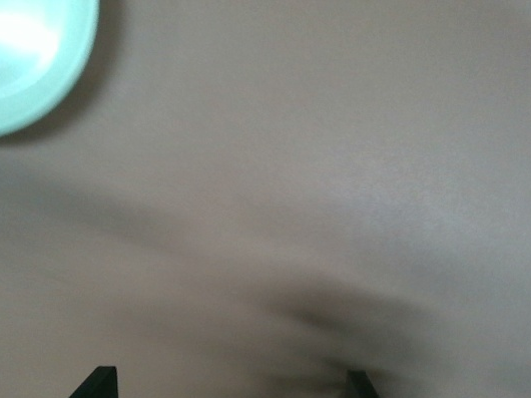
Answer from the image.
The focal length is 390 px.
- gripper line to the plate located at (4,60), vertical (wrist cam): 18.3 cm up
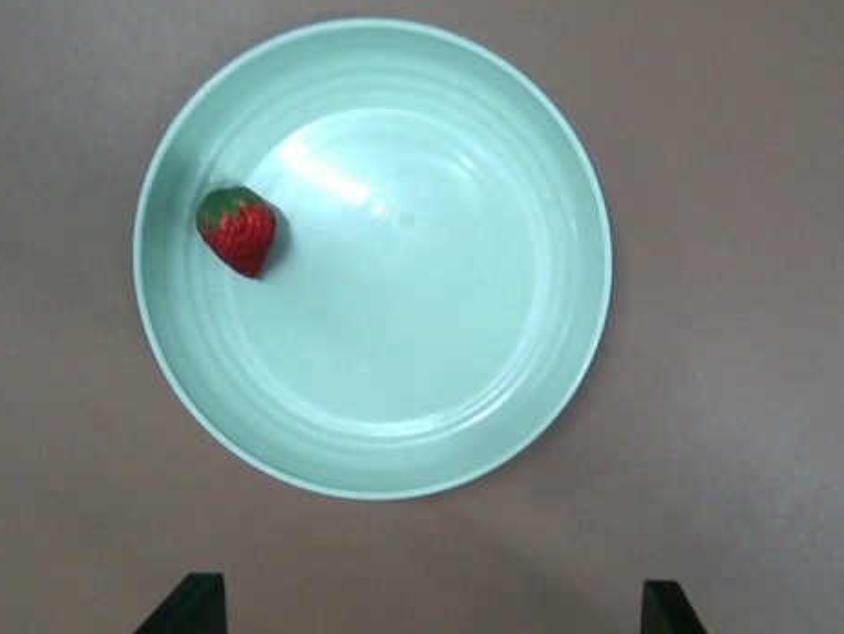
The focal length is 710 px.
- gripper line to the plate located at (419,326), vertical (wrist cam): 6.0 cm up
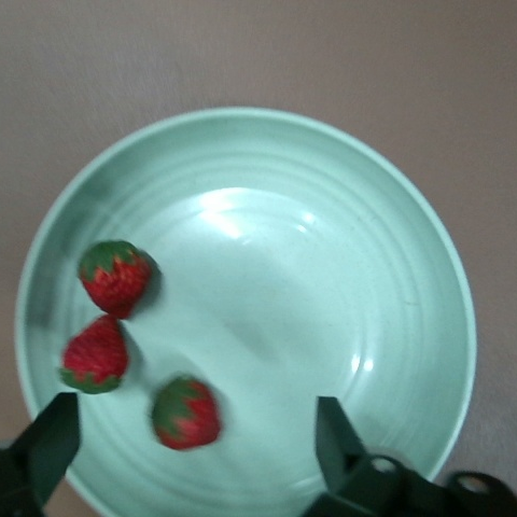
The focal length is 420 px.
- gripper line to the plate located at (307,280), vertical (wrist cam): 5.1 cm up
